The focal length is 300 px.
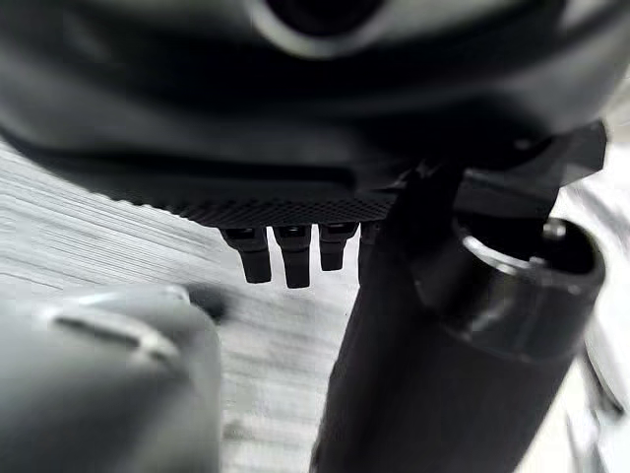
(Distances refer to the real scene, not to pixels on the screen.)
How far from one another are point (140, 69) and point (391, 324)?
68 millimetres

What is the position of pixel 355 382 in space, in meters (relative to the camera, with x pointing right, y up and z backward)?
(0.008, -0.038, -0.085)

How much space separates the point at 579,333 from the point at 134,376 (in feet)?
0.557

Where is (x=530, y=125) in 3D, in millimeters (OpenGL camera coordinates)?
(37, 22, -55)

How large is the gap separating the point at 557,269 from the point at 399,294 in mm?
38

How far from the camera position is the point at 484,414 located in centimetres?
6.8

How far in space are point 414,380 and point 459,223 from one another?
0.038 metres

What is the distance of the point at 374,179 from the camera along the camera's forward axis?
6.7cm

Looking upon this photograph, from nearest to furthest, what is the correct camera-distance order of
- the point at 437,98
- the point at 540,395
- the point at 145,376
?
the point at 437,98, the point at 540,395, the point at 145,376

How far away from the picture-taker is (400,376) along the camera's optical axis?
7.2 cm

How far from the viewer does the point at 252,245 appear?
0.136 metres

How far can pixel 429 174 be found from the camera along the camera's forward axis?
0.066m

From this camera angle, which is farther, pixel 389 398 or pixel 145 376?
pixel 145 376

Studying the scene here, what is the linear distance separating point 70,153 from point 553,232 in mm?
109

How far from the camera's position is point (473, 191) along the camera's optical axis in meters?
0.064

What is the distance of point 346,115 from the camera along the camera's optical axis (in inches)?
2.01

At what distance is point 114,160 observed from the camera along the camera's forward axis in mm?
58

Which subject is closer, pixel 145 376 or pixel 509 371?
pixel 509 371

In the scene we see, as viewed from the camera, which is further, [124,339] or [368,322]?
[124,339]

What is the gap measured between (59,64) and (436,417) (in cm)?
9.7

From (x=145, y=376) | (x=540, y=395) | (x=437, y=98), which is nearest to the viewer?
(x=437, y=98)

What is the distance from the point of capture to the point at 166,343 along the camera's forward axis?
6.88 inches

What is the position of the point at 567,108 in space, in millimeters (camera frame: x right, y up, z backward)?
(43, 25, -54)
